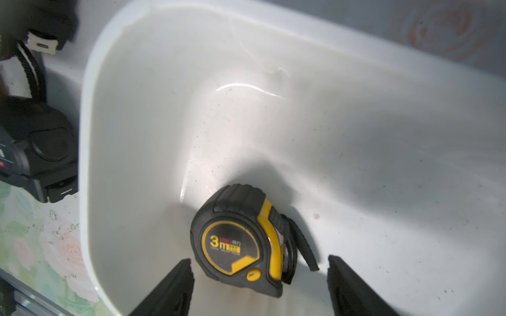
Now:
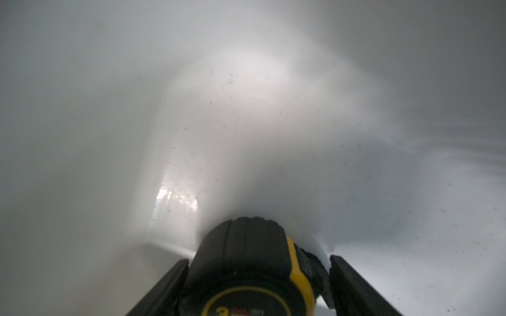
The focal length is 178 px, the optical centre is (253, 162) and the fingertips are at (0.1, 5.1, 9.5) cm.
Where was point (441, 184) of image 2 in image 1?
[411, 161]
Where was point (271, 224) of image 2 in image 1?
[255, 189]
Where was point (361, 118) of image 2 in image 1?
[327, 108]
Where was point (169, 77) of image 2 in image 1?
[190, 90]
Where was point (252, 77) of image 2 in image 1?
[243, 85]
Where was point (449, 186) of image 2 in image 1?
[420, 163]
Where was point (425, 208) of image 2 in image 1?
[399, 183]
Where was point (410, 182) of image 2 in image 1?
[380, 160]
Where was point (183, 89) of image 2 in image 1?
[200, 97]
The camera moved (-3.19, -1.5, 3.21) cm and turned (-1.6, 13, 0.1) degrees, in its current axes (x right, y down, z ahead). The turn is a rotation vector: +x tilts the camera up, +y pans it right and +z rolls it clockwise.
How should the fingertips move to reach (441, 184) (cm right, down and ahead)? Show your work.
Same point in image 1: (411, 161)
Lens distortion: small
Without the rotation = (411, 161) rotated by (1.6, -13, -0.1) degrees = (350, 156)
Parallax in x = 350 - 441 = -91 px
Pixels from centre = 350 - 253 = 97 px
Depth = (focal length * move right - pixels from centre * move ahead) / parallax = (178 * (-3.19) - 97 * 3.21) / (-91) = (-567.82 - 311.37) / (-91) = -879.19 / (-91) = 9.7 cm
Right of the camera = (x - centre x) * depth / focal length = (441 - 253) * 9.7 / 178 = 10.2 cm
Down from the camera = (y - centre y) * depth / focal length = (184 - 162) * 9.7 / 178 = 1.2 cm
Offset = (right, down, depth) - fingertips = (10.2, 1.2, 9.7) - (0.1, 5.1, 9.5) = (10.1, -3.9, 0.2) cm
Between the fingers? no
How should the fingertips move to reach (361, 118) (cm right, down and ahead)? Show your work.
Same point in image 1: (327, 108)
Lens distortion: small
Without the rotation = (327, 108) rotated by (1.6, -13, -0.1) degrees = (283, 106)
Parallax in x = 283 - 361 = -78 px
Pixels from centre = 283 - 253 = 30 px
Depth = (focal length * move right - pixels from centre * move ahead) / parallax = (178 * (-3.19) - 30 * 3.21) / (-78) = (-567.82 - 96.3) / (-78) = -664.12 / (-78) = 8.5 cm
Right of the camera ≈ 5.2 cm
Down from the camera ≈ -1.9 cm
Offset = (right, down, depth) - fingertips = (5.2, -1.9, 8.5) - (0.1, 5.1, 9.5) = (5.1, -7.0, -1.0) cm
Between the fingers? no
